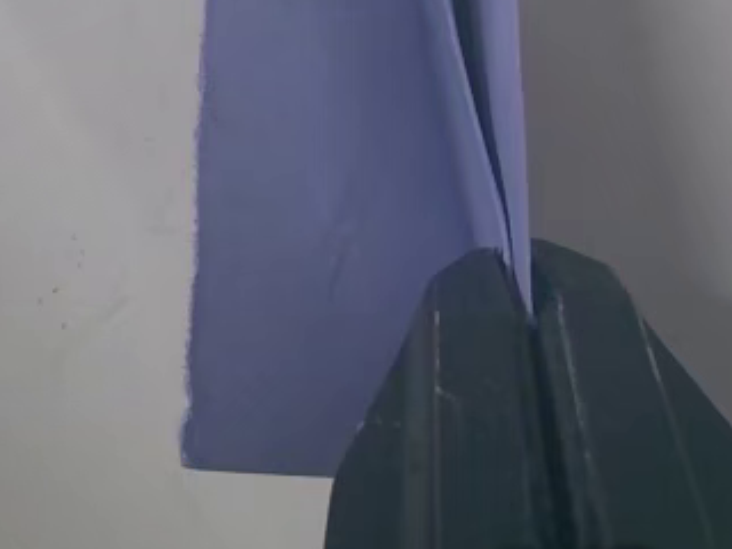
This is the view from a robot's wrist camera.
Of the surface at 316,287 and the surface at 341,5, the lower depth value goes to the surface at 316,287.
The flat wing @ 314,207 sits 118 millimeters from the camera.
Measured from the camera, the surface at 440,142 is 116 millimeters away.
Taking depth into account, the surface at 653,126 and the flat wing @ 314,207 are 47 millimeters apart.
Looking through the camera, the surface at 643,81 is about 121 millimeters away.
The surface at 641,67 appears at a camera distance of 122 millimeters.
